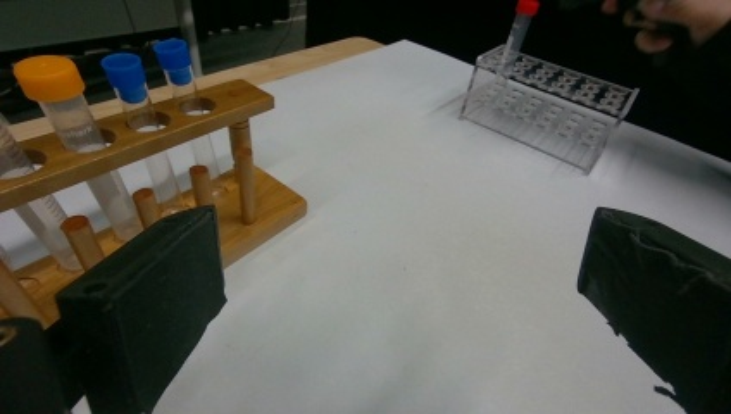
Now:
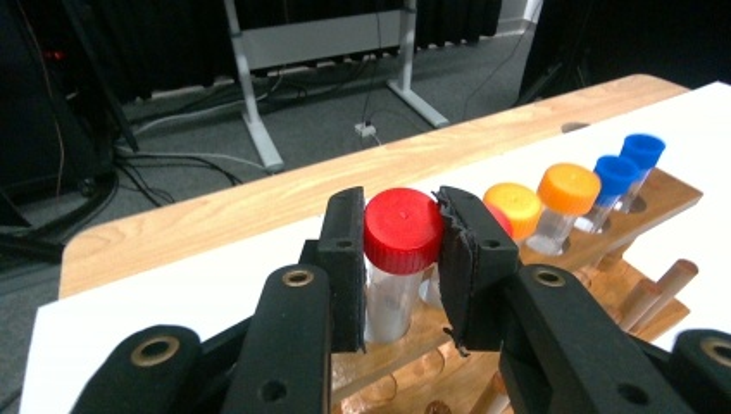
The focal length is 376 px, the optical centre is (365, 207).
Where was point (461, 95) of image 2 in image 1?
hidden
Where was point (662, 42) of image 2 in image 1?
[404, 18]
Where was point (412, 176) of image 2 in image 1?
hidden
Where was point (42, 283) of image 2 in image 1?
out of view
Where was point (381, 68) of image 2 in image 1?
hidden
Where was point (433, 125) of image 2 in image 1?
hidden
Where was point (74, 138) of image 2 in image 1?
out of view
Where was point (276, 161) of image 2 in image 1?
hidden
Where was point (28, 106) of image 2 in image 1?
out of view
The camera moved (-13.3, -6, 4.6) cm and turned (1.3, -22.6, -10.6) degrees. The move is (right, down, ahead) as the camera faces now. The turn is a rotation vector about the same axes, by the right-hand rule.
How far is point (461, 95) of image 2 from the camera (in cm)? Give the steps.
Match in image 1: hidden, so can't triangulate
Depth by eye ≈ 188.6 cm
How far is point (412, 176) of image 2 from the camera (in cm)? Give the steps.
Match in image 1: hidden, so can't triangulate
Depth by eye ≈ 38.8 cm
